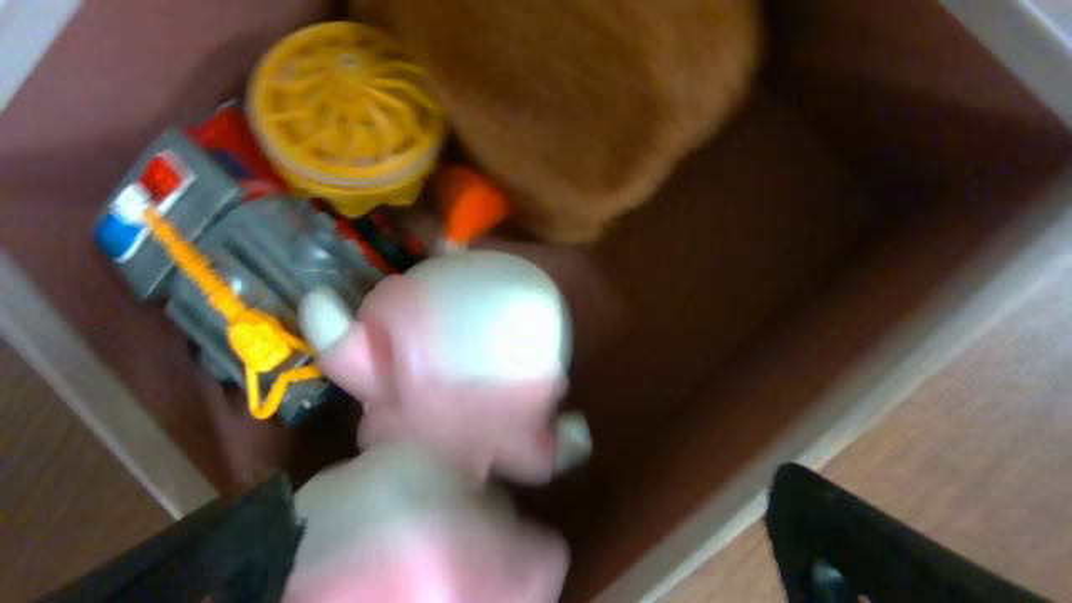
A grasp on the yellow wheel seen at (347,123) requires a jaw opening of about 5 cm.
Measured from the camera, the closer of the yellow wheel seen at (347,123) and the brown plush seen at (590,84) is the brown plush.
